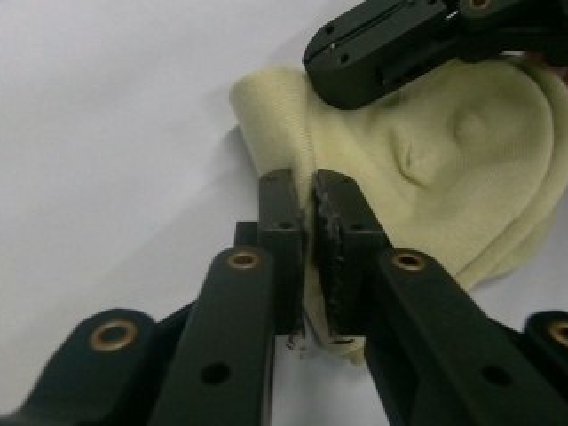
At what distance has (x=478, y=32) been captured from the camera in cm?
10.1

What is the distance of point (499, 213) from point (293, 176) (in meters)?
0.07

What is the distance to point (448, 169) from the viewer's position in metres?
0.13

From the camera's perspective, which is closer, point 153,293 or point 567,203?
point 153,293

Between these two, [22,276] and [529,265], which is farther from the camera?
[529,265]

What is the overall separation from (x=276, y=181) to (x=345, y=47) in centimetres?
4.7

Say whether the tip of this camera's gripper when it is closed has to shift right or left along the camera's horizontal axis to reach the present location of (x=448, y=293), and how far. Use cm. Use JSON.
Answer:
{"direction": "right", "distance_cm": 1.7}

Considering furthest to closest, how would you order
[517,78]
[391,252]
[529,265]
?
[529,265], [517,78], [391,252]

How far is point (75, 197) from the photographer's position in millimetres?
103

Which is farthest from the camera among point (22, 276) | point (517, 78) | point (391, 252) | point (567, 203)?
point (567, 203)

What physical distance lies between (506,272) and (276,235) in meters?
0.10

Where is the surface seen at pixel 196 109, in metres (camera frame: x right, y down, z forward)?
(-0.029, -0.034, 0.127)

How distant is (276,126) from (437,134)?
60 mm

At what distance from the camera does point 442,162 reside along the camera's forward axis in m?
0.13

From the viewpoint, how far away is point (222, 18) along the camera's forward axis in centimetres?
14.7

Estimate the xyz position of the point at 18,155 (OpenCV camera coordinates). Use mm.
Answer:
(-73, -16, 103)

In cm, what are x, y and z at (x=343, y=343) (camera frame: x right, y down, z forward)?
(1.5, 3.3, 9.8)

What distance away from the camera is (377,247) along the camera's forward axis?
0.238 ft

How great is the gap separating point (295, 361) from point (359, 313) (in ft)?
0.11

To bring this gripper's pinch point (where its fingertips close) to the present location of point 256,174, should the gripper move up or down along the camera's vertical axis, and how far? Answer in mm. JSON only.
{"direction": "up", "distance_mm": 19}

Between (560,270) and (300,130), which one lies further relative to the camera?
(560,270)

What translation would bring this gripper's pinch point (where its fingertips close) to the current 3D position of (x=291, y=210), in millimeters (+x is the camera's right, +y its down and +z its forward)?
(-7, -7, -33)

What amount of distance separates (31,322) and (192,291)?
0.124 feet

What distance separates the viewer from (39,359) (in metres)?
0.09

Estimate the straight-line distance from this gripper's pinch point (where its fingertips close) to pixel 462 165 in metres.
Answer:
0.05

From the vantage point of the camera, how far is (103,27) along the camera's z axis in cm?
12.9

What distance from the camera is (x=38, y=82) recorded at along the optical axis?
0.11 m
